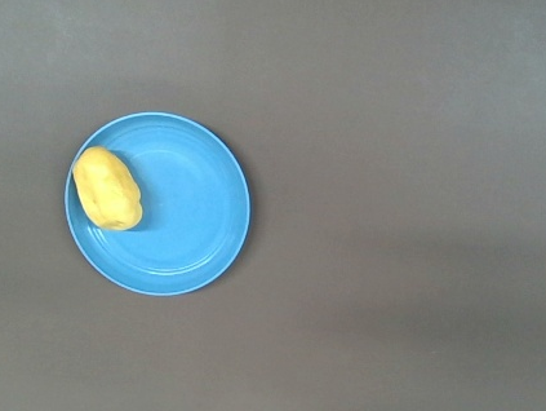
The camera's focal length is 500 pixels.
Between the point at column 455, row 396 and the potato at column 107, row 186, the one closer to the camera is the potato at column 107, row 186.
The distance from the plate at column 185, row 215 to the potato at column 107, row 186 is 9.2 centimetres.
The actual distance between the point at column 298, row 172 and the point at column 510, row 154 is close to 22.7 centimetres.
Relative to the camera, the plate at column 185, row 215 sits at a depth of 55.1 centimetres.
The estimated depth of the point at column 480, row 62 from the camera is 52.7 centimetres.
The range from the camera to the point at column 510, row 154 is 54.5 centimetres.
